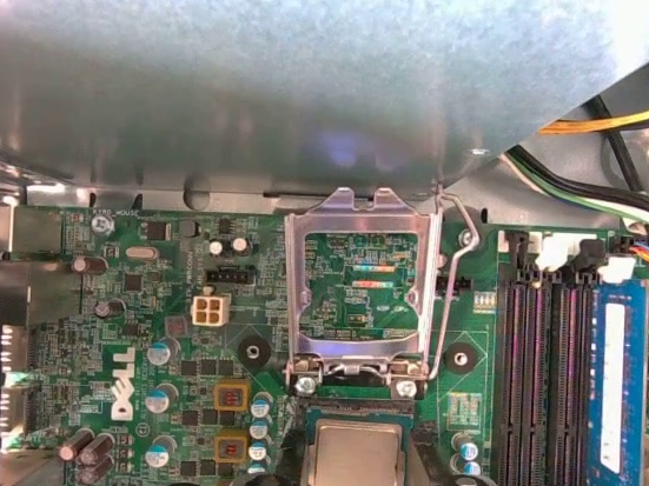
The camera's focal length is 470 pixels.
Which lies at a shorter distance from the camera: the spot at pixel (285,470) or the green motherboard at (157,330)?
That would be the spot at pixel (285,470).
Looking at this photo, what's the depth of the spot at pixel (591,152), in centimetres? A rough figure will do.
The spot at pixel (591,152) sits about 18 centimetres away.
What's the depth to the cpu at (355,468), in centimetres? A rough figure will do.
Close to 15 centimetres.
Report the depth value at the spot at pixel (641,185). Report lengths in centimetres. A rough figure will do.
Depth: 18 centimetres.
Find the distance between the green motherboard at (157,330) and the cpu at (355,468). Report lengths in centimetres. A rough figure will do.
The distance is about 8 centimetres.
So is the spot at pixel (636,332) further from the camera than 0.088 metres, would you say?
yes
